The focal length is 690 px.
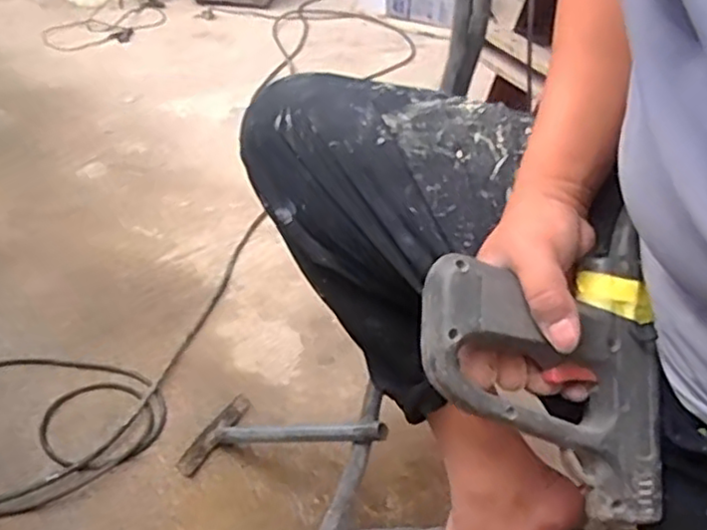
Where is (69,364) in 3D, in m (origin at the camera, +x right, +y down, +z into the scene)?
(-0.466, 0.162, 1.139)

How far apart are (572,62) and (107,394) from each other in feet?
2.860

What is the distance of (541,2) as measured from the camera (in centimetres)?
91.0

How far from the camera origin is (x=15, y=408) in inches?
41.68

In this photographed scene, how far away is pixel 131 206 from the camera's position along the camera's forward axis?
5.129ft

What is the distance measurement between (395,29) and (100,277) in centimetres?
159.4

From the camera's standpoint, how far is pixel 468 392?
41.3 cm

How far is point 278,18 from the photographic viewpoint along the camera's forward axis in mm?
2672

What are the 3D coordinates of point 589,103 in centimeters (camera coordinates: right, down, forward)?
(15.6, -10.7, 46.1)

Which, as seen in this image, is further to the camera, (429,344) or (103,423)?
(103,423)

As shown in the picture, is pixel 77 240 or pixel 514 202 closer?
pixel 514 202

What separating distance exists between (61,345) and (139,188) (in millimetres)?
543

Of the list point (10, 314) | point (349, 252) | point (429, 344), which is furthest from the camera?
point (10, 314)

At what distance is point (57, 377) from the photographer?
111.1 cm

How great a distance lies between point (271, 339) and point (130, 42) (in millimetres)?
1849

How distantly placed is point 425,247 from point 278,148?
0.515 feet

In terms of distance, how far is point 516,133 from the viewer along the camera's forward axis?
1.796ft

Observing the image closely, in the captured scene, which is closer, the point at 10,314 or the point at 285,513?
the point at 285,513

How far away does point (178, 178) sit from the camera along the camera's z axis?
164.9 cm

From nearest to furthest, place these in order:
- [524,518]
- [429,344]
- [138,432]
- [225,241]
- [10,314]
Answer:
[429,344] < [524,518] < [138,432] < [10,314] < [225,241]

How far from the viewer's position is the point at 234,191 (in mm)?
1580

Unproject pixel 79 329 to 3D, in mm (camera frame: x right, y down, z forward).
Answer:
(-485, 113, 1227)

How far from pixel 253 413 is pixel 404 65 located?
151.0 centimetres
